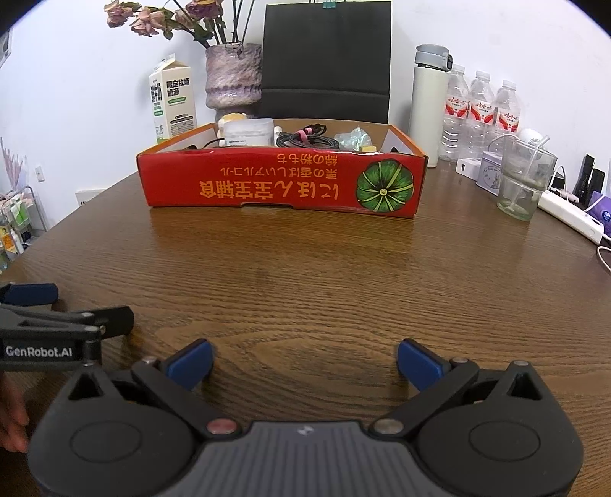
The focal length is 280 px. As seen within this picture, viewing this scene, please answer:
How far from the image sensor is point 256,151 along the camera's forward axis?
0.258 m

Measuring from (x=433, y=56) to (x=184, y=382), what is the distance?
0.535m

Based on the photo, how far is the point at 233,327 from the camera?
0.172m

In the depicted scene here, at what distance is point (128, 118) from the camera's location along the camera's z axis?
2.213 ft

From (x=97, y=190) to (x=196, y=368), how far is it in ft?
3.834

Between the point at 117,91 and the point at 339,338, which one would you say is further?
the point at 117,91

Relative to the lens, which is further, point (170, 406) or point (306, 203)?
point (306, 203)

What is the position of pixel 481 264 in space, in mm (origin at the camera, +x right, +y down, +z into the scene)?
(161, -10, 226)

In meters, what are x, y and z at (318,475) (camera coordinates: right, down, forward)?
(0.002, 0.036, 0.042)

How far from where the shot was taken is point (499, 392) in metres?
0.062

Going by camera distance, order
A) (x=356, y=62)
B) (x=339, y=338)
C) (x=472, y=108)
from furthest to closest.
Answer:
(x=472, y=108)
(x=356, y=62)
(x=339, y=338)

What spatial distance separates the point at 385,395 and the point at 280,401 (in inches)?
2.12

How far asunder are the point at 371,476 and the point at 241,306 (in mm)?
156

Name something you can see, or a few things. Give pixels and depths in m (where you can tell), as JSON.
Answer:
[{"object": "white thermos", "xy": [430, 103], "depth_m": 0.389}, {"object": "glass", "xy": [525, 180]}, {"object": "power strip", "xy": [573, 216]}]

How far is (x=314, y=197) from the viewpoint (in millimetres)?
285

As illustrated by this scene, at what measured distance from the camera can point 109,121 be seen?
688 mm

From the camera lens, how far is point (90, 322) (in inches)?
4.66

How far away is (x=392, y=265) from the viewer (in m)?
0.223
